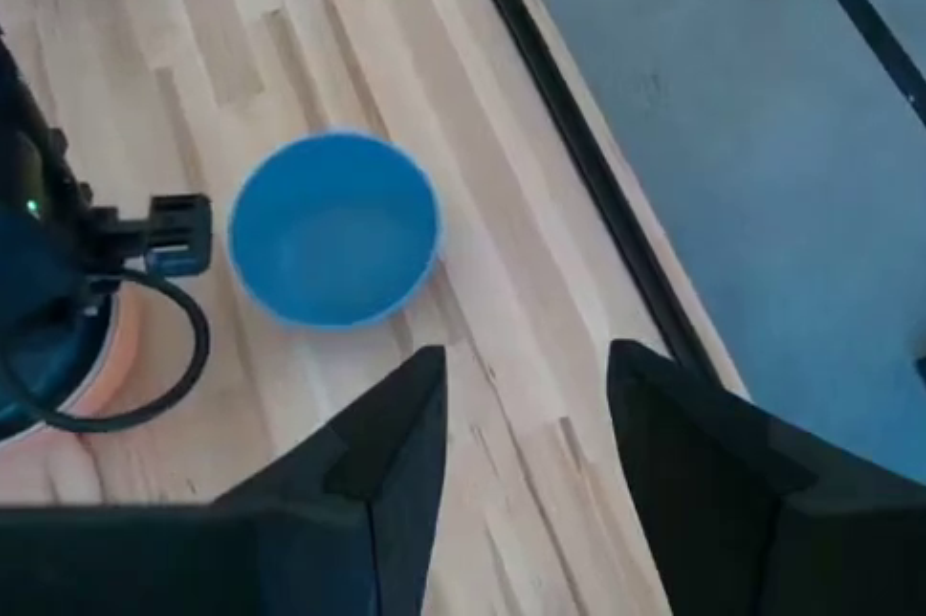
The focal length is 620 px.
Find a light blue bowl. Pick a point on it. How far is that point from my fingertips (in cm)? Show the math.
Where the fingertips would meet: pixel (532, 378), depth ~ 10.9 cm
Light blue bowl: pixel (335, 230), depth ~ 50.6 cm
Ahead = object depth - fingertip depth = 50.6 - 10.9 = 39.7 cm
Right of the fingertips ~ -12.2 cm
Down from the fingertips ~ -5.3 cm
Distance = sqrt(ahead**2 + right**2 + down**2) = sqrt(39.7**2 + (-12.2)**2 + (-5.3)**2) = 41.9 cm
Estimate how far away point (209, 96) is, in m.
0.548
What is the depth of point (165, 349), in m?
0.480
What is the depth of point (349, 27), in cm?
57.7
